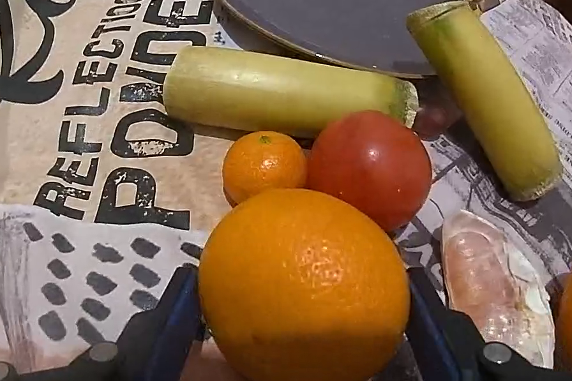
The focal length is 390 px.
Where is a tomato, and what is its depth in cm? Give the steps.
Position in the image: (366, 159)
Edges: (319, 135), (427, 195)
Size in pixels = √((427 - 319)² + (195 - 135)²) = 124 px
True size ≈ 4.7 cm
Depth = focal length · true size / size in pixels = 390 · 4.7 / 124 = 14.8 cm
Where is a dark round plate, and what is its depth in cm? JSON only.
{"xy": [331, 0], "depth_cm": 25.8}
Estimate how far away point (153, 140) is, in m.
0.17
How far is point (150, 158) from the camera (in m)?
0.16
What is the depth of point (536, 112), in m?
0.17
